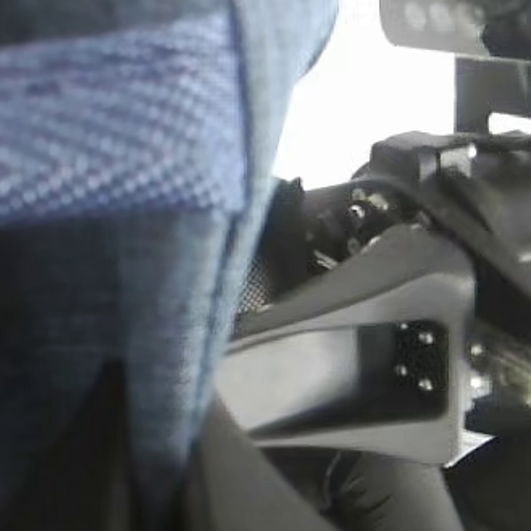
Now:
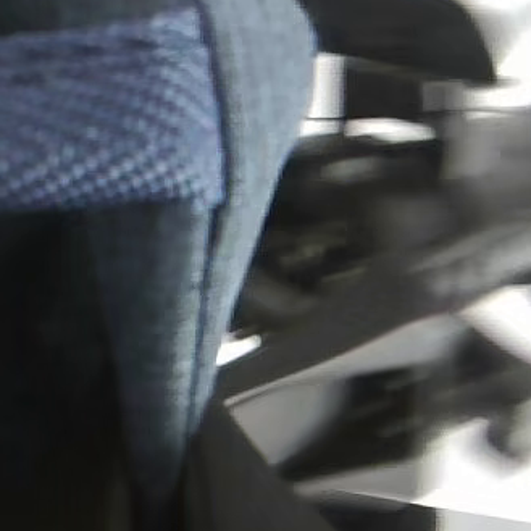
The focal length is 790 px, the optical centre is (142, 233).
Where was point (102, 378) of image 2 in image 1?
moved
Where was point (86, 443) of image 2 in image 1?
on the gripper
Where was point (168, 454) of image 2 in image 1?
on the gripper
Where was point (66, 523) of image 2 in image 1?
on the gripper
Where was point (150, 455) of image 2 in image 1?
on the gripper
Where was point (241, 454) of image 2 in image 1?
on the gripper
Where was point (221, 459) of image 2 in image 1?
on the gripper
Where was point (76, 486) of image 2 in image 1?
on the gripper
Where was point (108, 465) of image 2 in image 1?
on the gripper
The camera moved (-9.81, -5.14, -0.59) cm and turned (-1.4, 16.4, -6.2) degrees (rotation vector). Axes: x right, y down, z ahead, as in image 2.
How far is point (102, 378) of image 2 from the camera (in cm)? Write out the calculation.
Same point in image 1: it moved, so can't triangulate
Depth by eye ≈ 11.4 cm
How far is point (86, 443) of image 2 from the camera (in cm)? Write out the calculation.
Same point in image 1: it moves with the camera, so can't triangulate
Depth by eye ≈ 9.4 cm
